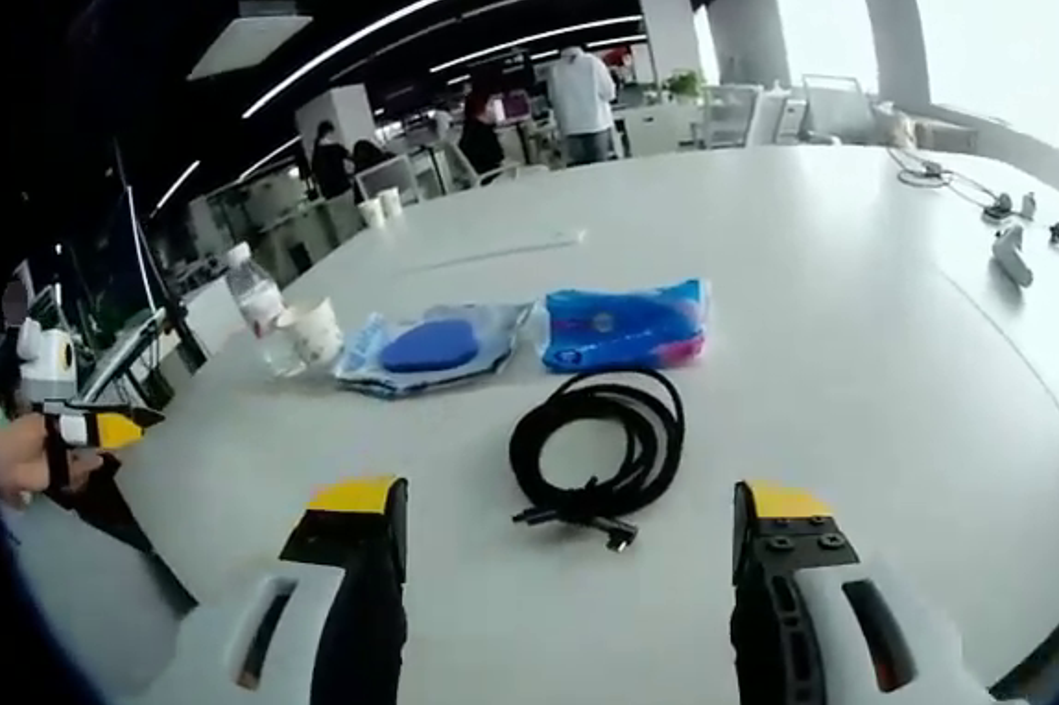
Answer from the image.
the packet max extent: 0.13 metres.
